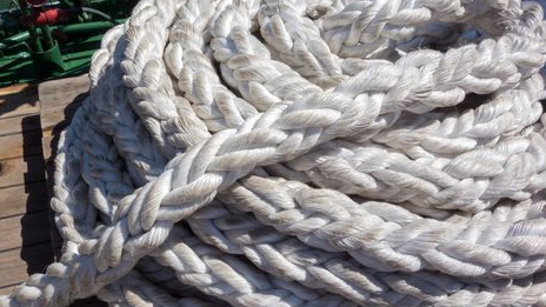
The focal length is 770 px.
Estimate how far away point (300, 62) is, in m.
1.628
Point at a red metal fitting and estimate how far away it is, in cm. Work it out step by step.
Location: (46, 18)
Opposite edges: (21, 21), (72, 13)
Size in pixels = √((72 - 21)² + (21 - 13)²) = 52 px
Physical size ≈ 16.0 cm
Distance = focal length · physical size / size in pixels = 770 · 16.0 / 52 = 236.9 cm
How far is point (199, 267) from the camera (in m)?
1.524
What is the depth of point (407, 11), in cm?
159.3
